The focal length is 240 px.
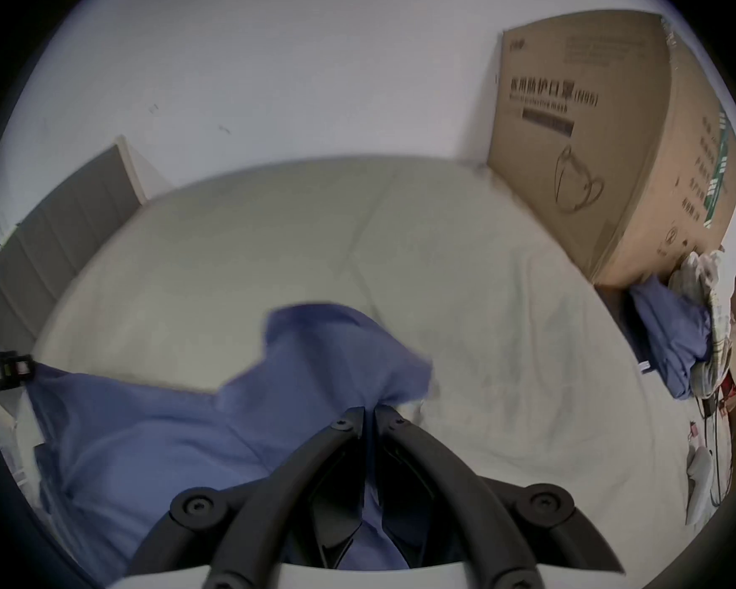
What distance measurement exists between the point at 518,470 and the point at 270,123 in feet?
3.250

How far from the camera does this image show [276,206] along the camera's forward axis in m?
0.434

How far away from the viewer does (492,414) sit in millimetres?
164

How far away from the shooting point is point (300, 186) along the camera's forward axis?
505 mm

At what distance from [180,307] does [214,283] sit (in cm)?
5.9

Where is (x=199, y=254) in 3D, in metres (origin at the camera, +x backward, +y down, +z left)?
(-0.338, -0.070, 0.285)

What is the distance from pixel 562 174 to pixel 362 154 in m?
0.604

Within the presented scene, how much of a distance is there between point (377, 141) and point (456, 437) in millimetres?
815

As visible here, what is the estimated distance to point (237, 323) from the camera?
0.778ft

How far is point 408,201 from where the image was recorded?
1.386 feet

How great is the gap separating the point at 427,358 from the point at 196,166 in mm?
1081

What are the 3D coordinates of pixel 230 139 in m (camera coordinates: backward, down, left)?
(-0.661, -0.571, 0.503)

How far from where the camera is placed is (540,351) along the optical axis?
19.9 centimetres

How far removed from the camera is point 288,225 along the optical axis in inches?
14.81

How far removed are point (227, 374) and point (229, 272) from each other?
15.9 centimetres

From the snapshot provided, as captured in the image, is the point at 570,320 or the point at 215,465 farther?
the point at 570,320

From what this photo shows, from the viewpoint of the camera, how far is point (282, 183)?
1.749 ft

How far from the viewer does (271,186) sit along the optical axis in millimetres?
531

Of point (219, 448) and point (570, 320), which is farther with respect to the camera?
point (570, 320)

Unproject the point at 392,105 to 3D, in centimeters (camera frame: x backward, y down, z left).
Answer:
(-59.7, -59.3, -7.2)

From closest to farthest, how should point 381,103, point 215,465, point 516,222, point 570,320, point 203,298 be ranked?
point 215,465
point 570,320
point 203,298
point 516,222
point 381,103

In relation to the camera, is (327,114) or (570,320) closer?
(570,320)

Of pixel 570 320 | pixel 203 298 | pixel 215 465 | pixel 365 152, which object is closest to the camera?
pixel 215 465
